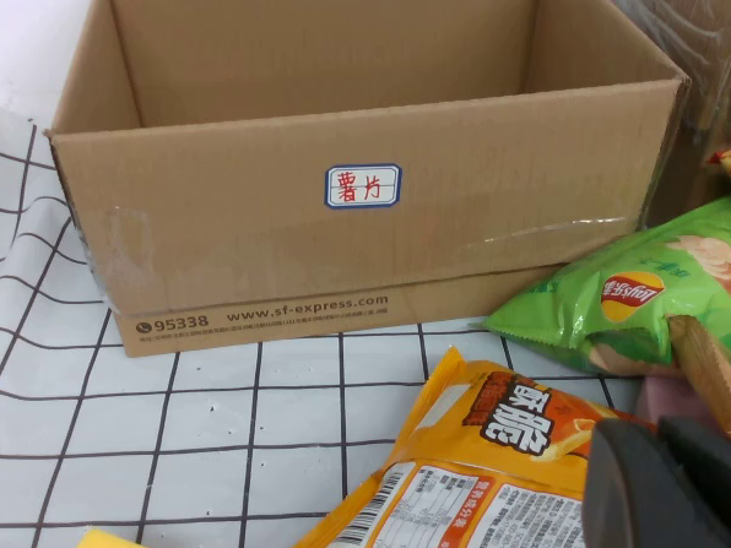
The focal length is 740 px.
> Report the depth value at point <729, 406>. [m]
0.310 m
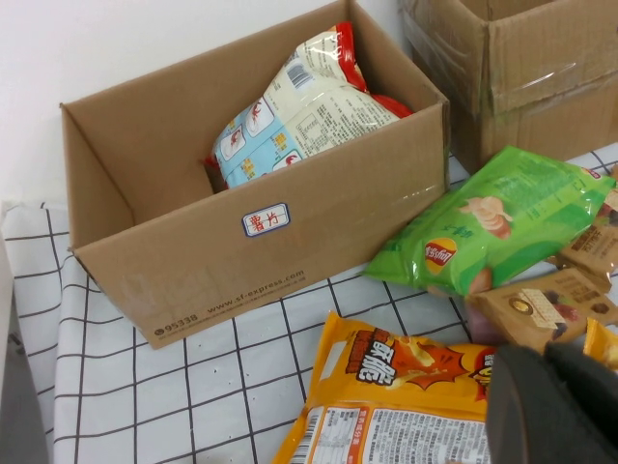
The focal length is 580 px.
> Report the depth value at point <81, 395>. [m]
0.523 m
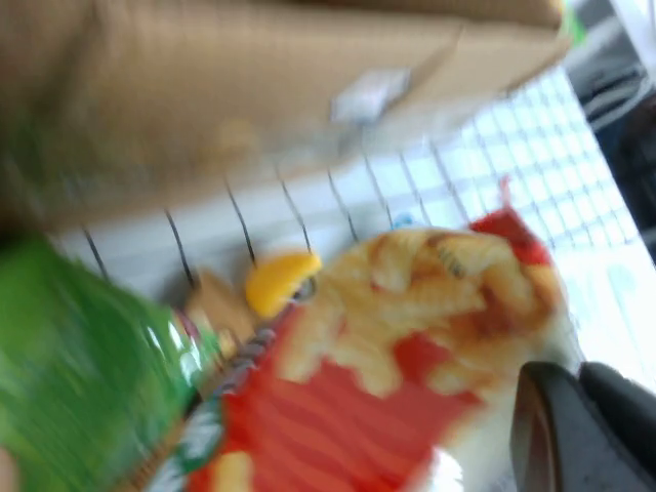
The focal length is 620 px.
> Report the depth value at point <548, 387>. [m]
0.099 m
